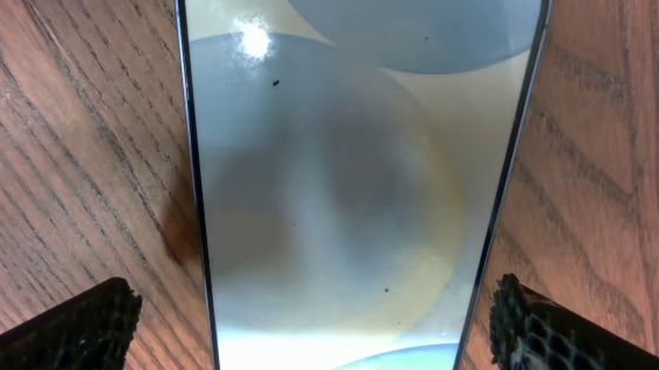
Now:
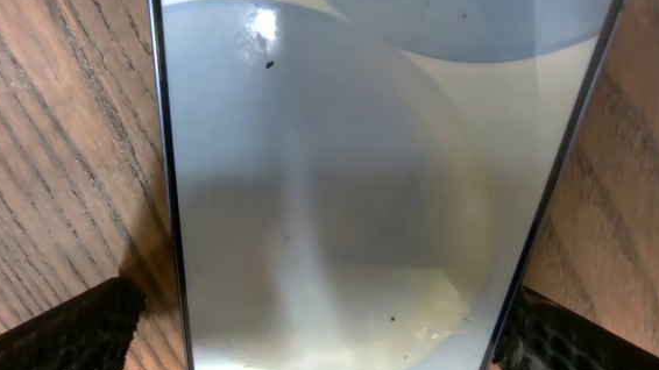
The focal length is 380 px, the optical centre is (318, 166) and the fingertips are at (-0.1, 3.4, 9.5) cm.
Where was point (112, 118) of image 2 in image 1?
[112, 143]
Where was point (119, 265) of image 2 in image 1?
[127, 268]
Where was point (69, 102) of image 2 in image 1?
[76, 134]
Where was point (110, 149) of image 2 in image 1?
[112, 169]
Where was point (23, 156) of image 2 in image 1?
[41, 181]
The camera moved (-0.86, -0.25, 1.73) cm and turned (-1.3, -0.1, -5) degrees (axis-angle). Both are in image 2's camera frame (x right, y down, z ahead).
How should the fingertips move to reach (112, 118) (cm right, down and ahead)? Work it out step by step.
Match in image 1: (112, 143)
Lens distortion: small
Without the rotation = (112, 143) rotated by (1.3, 0.1, 5) degrees = (116, 116)
Parallax in x = 116 − 112 = 4 px, too small to triangulate
Depth by eye ≈ 7.9 cm
Right of the camera = (x − centre x) × depth ÷ focal length = (112 − 318) × 7.9 ÷ 380 = -4.3 cm
Down from the camera = (y − centre y) × depth ÷ focal length = (118 − 166) × 7.9 ÷ 380 = -1.0 cm
Offset = (right, down, depth) − fingertips = (-4.3, -1.0, 7.9) − (-0.1, 3.4, 9.5) = (-4.2, -4.4, -1.6) cm
Between the fingers? no
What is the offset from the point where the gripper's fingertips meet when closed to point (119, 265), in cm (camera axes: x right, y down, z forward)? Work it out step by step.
Match in image 1: (127, 268)
Lens distortion: small
Without the rotation = (127, 268) rotated by (1.3, 0.1, 5) degrees = (121, 242)
Parallax in y = 242 − 265 = -23 px
Pixels from centre = 242 − 166 = 76 px
Depth = (focal length × move down − pixels from centre × move ahead) ÷ parallax = (380 × (-0.25) − 76 × 1.73) ÷ (-23) = (-95 − 131.48) ÷ (-23) = -226.48 ÷ (-23) = 9.8 cm
Right of the camera = (x − centre x) × depth ÷ focal length = (119 − 318) × 9.8 ÷ 380 = -5.1 cm
Down from the camera = (y − centre y) × depth ÷ focal length = (265 − 166) × 9.8 ÷ 380 = 2.6 cm
Offset = (right, down, depth) − fingertips = (-5.1, 2.6, 9.8) − (-0.1, 3.4, 9.5) = (-5.0, -0.8, 0.3) cm
Between the fingers? no
